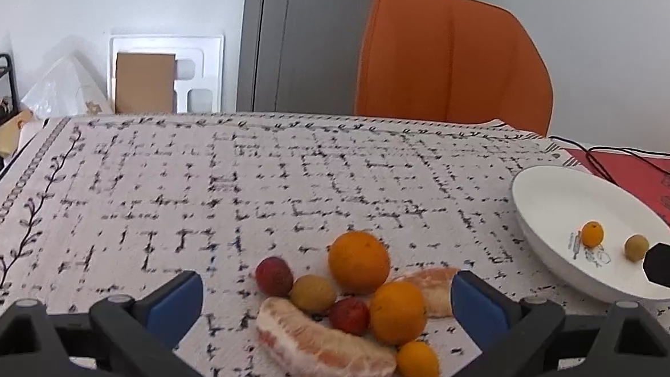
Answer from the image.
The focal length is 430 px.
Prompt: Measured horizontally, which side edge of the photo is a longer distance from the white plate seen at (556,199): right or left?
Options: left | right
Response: left

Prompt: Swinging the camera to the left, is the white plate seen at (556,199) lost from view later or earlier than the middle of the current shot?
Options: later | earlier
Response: earlier

